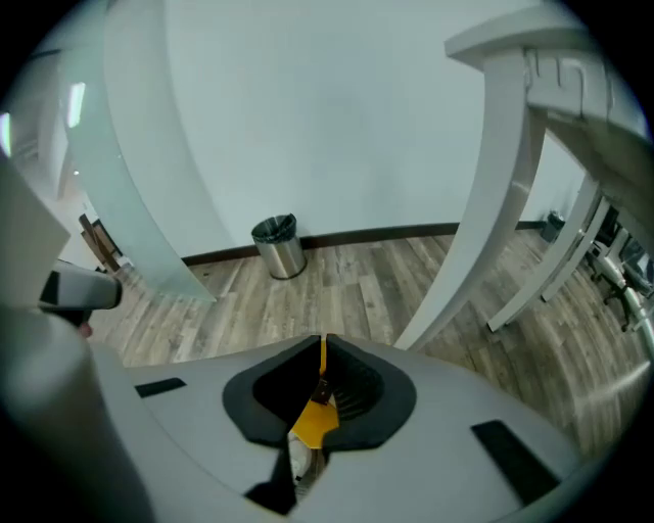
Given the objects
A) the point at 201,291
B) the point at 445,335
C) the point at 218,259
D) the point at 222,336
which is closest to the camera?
the point at 445,335

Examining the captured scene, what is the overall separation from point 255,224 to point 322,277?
543 millimetres

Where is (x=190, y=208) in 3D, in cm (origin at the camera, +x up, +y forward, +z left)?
(33.0, 82.2, 92.0)

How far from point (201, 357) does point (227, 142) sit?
1080 millimetres

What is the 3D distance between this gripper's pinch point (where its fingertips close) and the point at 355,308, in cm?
61.2

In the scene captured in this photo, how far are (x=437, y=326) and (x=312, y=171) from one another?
82.6cm

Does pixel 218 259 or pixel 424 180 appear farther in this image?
pixel 218 259

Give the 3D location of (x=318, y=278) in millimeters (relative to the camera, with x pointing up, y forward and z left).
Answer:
(-115, 843, 44)

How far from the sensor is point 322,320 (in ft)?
2.148

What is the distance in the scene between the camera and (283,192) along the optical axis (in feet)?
2.656

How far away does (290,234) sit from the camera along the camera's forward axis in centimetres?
74.0

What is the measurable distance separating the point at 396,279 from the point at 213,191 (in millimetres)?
1177

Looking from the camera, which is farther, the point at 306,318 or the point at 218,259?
the point at 218,259

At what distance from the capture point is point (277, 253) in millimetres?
760

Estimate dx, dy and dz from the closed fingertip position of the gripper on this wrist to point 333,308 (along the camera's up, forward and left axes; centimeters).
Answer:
(-18.5, 58.4, -4.1)

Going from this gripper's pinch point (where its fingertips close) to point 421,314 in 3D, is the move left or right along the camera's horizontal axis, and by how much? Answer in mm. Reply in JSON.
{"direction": "right", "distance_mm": 223}

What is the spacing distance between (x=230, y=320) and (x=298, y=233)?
0.647m

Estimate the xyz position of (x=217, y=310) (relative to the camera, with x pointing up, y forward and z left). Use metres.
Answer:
(-0.299, 0.746, 0.620)

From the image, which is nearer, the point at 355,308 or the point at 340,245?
the point at 355,308

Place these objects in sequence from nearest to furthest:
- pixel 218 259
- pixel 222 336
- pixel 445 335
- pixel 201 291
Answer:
pixel 445 335, pixel 222 336, pixel 201 291, pixel 218 259

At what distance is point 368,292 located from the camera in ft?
2.397

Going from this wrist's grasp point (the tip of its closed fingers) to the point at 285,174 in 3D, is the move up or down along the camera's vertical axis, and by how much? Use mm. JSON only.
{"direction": "up", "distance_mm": 494}

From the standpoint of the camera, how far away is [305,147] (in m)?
0.664

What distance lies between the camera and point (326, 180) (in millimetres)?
774

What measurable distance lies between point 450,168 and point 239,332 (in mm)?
1453

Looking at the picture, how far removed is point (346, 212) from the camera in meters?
0.900

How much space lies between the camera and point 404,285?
73.0 centimetres
